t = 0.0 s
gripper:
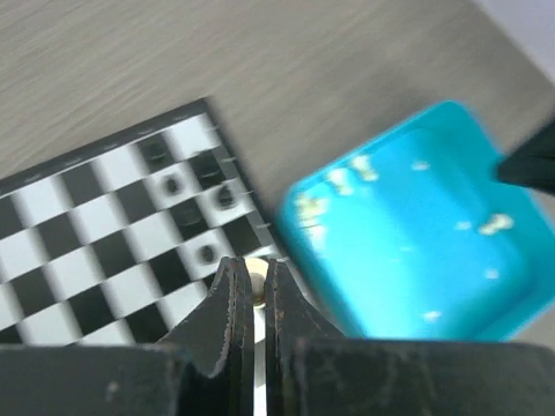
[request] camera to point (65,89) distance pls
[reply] roughly 39 cm
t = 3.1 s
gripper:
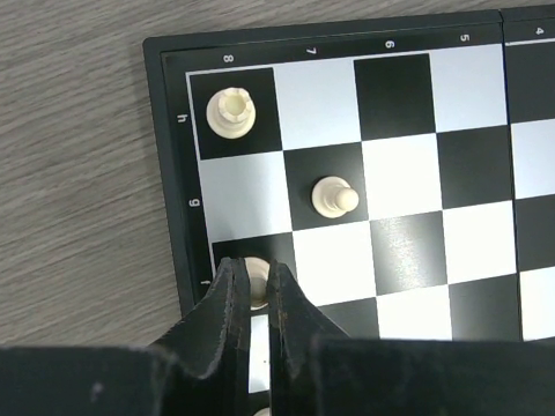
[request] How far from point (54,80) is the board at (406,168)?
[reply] roughly 14 cm
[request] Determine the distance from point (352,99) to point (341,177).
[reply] roughly 3 cm
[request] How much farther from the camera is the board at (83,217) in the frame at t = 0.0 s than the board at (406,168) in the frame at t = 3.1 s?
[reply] 17 cm
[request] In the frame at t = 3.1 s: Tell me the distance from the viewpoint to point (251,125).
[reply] roughly 17 cm
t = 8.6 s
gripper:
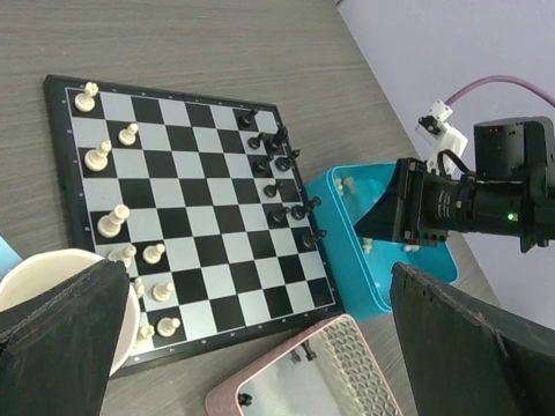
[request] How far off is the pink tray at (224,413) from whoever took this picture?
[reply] roughly 38 cm
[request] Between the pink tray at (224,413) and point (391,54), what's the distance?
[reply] roughly 71 cm
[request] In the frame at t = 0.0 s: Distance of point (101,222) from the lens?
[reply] roughly 35 cm
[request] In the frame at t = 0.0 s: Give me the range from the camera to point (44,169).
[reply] roughly 36 cm
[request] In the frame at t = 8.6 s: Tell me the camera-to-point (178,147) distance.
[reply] roughly 48 cm
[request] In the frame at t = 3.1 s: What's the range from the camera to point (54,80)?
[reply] roughly 17 cm
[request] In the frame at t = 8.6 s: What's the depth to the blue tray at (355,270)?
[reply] roughly 52 cm
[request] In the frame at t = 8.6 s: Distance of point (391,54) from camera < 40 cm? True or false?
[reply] false
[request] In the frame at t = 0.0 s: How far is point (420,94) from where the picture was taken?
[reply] roughly 45 cm
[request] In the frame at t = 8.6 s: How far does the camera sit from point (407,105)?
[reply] roughly 86 cm
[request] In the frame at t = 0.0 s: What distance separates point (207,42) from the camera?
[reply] roughly 43 cm
